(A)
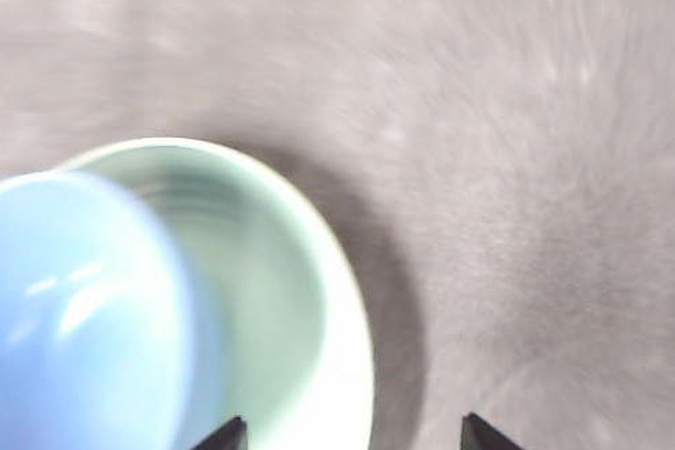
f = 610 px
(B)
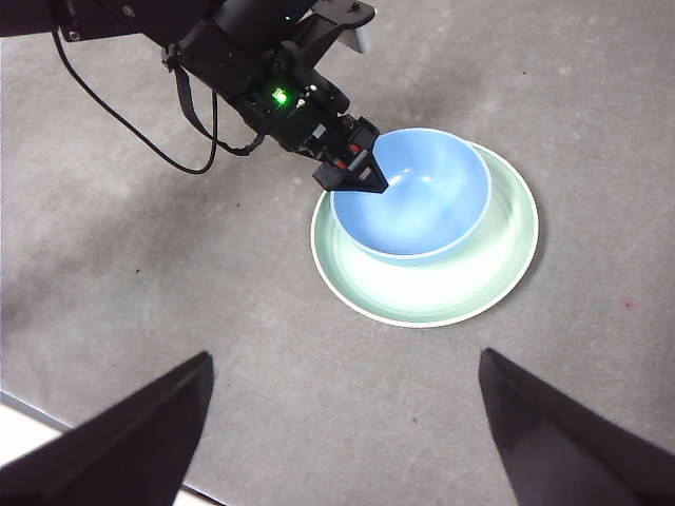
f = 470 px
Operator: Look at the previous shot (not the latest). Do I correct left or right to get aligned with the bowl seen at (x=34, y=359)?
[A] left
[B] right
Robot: [A]
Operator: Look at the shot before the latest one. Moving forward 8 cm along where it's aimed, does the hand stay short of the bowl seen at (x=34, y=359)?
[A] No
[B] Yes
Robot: [B]
